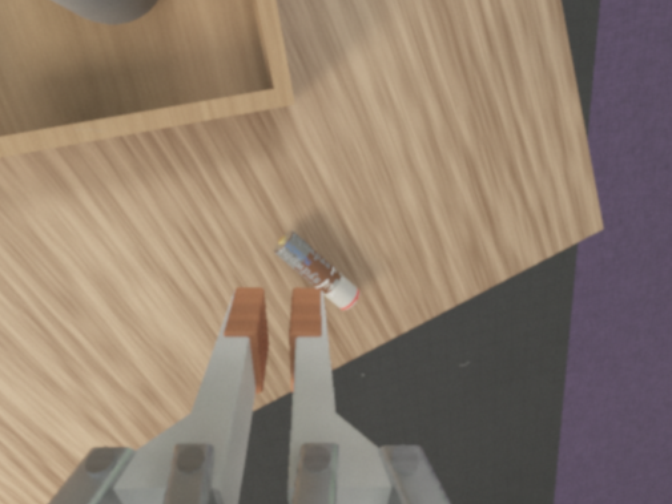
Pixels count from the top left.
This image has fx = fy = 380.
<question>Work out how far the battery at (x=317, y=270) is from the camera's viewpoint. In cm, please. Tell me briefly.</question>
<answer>It's roughly 19.1 cm from the lens.</answer>
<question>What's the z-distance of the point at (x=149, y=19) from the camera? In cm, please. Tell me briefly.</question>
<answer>Somewhere near 15.1 cm.</answer>
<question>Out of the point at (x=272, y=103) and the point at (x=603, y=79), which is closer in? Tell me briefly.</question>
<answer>The point at (x=272, y=103) is closer.</answer>
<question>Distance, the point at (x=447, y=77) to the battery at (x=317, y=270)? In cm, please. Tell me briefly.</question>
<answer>roughly 11.2 cm</answer>
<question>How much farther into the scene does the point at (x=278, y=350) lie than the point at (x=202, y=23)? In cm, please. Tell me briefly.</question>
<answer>Around 6.3 cm deeper.</answer>
